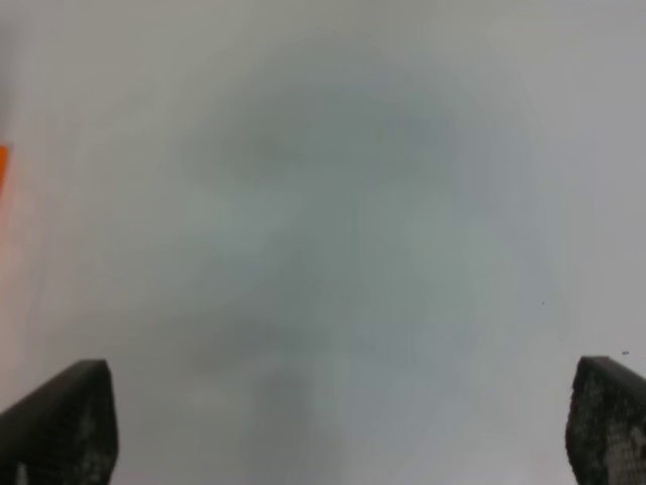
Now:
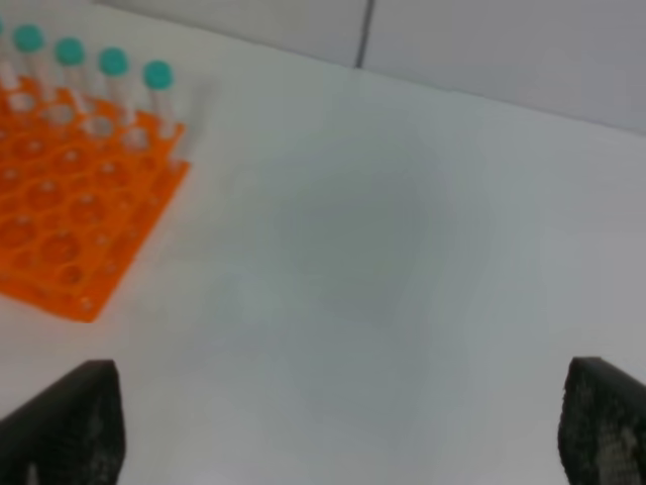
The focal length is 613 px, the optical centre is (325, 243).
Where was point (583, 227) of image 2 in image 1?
[575, 65]
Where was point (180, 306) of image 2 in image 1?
[59, 349]
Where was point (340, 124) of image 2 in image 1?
[215, 23]
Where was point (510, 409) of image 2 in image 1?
[528, 356]
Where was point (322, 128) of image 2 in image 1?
[191, 36]
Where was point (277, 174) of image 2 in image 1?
[145, 121]
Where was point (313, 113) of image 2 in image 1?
[174, 18]
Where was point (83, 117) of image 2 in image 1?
out of view
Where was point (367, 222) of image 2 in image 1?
[282, 152]
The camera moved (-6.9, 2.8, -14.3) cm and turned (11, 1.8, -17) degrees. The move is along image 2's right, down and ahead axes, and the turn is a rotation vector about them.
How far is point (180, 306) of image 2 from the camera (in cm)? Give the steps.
In image 1: (59, 349)
Lens distortion: small
Without the rotation = (59, 349) rotated by (-11, -1.8, 17) degrees = (-14, 384)
Shift in x = -14 − 180 = -194 px
Pixels from centre = -14 − 325 = -339 px
Depth = (focal length × move right − pixels from centre × move ahead) / shift = (613 × (-6.9) − (-339) × (-14.3)) / (-194) = (-4229.7 − 4847.7) / (-194) = -9077.4 / (-194) = 46.8 cm
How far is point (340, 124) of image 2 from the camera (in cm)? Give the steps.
In image 1: (215, 23)
Lens distortion: small
Without the rotation = (215, 23) rotated by (-11, -1.8, 17) degrees = (251, 123)
Shift in x = 251 − 340 = -89 px
Pixels from centre = 251 − 325 = -74 px
Depth = (focal length × move right − pixels from centre × move ahead) / shift = (613 × (-6.9) − (-74) × (-14.3)) / (-89) = (-4229.7 − 1058.2) / (-89) = -5287.9 / (-89) = 59.4 cm
